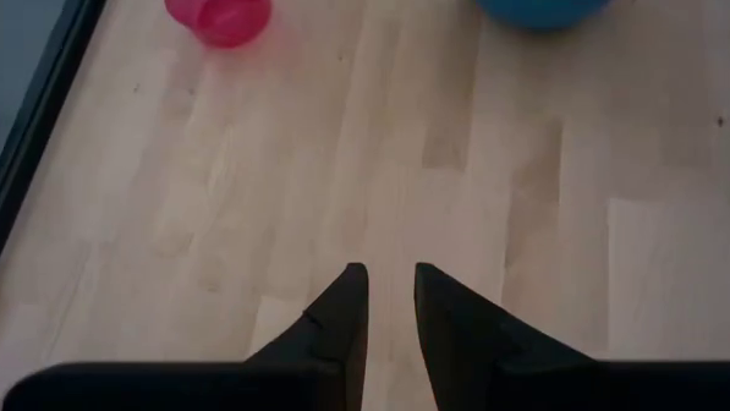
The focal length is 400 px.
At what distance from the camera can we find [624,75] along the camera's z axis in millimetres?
402

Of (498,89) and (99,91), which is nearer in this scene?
(498,89)

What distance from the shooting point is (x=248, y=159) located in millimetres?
418

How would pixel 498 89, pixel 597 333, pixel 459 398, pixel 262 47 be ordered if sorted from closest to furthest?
1. pixel 459 398
2. pixel 597 333
3. pixel 498 89
4. pixel 262 47

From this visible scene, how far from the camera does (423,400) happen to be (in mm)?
331

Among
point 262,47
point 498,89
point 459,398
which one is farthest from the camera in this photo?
point 262,47

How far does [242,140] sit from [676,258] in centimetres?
42.8

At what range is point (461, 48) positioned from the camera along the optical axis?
1.418 ft

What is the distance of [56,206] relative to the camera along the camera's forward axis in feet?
1.404

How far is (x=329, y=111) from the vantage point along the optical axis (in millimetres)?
426

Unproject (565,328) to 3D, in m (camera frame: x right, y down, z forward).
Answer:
(0.171, 0.105, 0.337)

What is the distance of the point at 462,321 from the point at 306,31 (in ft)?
1.502

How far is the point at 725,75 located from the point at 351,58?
37.2cm

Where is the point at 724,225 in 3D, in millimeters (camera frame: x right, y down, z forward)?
(315, 18, 348)

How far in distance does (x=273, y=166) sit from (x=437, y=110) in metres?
0.180

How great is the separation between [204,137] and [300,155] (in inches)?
4.44

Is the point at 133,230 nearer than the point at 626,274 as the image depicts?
No

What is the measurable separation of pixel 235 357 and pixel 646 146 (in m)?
0.433

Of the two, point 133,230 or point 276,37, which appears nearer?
point 133,230

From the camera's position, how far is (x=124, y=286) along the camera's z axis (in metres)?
0.390

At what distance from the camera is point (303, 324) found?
7.1cm

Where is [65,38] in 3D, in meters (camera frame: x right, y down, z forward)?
(-0.370, -0.206, 0.482)

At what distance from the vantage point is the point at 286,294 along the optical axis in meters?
0.371
